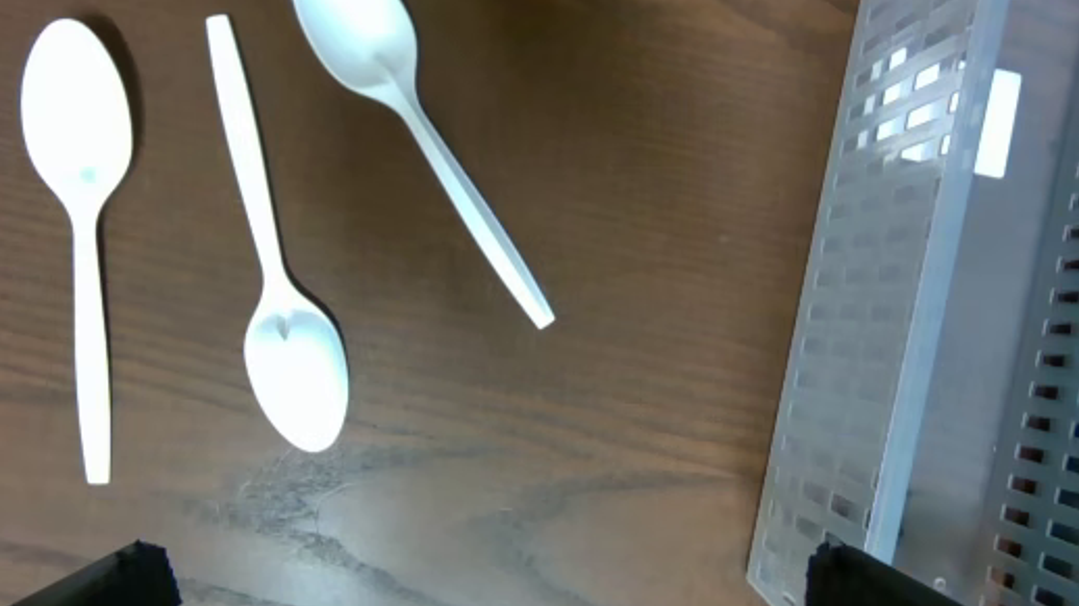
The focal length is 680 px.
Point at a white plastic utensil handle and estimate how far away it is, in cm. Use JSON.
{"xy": [92, 338], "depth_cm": 25.4}
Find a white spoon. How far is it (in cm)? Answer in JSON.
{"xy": [346, 1], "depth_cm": 25.3}
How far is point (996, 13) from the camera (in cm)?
19.8
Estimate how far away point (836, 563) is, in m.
0.089
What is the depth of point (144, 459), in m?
0.260
